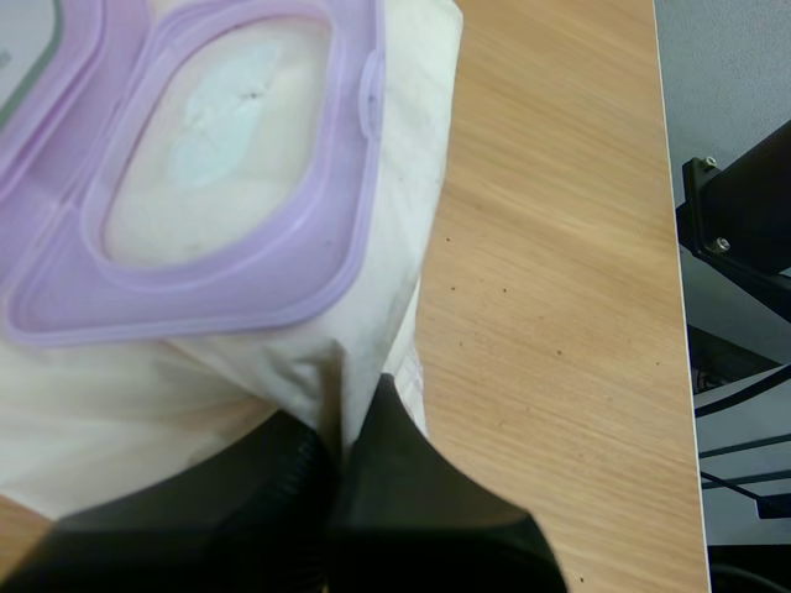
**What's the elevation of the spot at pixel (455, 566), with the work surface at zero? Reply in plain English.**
It's 10.2 cm up.

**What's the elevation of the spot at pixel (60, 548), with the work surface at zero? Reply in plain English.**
It's 9.2 cm up.

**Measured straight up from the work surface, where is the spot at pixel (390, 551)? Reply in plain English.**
Its height is 10.0 cm.

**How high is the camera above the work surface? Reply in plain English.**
The camera is at 15.2 cm.

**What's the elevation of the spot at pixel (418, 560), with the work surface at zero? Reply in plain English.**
It's 10.1 cm up.

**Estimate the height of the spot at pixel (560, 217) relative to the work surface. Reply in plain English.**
It's 0.0 cm up.

